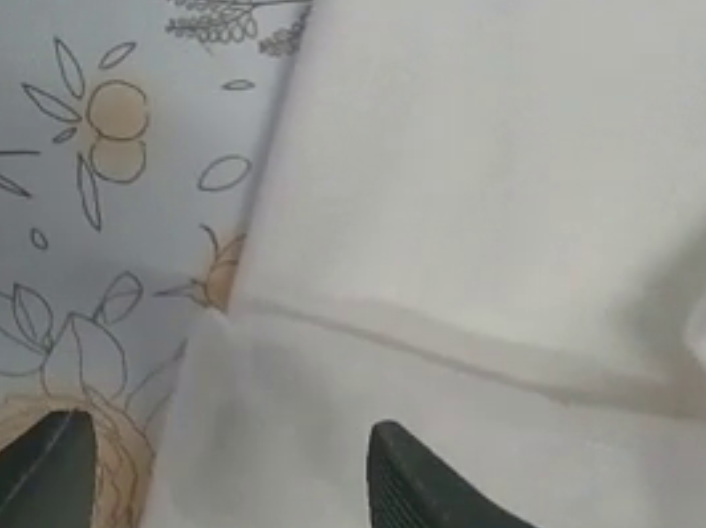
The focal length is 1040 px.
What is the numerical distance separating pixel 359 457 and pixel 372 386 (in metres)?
0.014

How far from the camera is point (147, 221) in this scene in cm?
18.1

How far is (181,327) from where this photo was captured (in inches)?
7.39

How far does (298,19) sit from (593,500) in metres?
0.099

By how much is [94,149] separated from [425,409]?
7.6cm

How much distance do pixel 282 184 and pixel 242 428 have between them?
0.154ft

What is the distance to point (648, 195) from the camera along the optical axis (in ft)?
0.676

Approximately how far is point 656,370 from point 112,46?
0.124 meters

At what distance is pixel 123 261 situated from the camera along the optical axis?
7.16 inches

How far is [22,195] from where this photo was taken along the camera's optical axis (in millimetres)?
174

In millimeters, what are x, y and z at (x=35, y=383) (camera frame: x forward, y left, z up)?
(183, 57, -22)

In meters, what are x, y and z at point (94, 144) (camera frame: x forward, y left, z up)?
(0.176, 0.044, 0.020)

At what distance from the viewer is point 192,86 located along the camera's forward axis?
17.8 cm

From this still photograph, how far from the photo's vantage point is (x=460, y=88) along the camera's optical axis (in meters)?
0.191

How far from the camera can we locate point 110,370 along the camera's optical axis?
18.6 centimetres

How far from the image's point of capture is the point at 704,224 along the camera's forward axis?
0.692ft

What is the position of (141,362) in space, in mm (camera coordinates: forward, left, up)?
(187, 39, -18)

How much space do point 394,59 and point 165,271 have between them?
55 millimetres
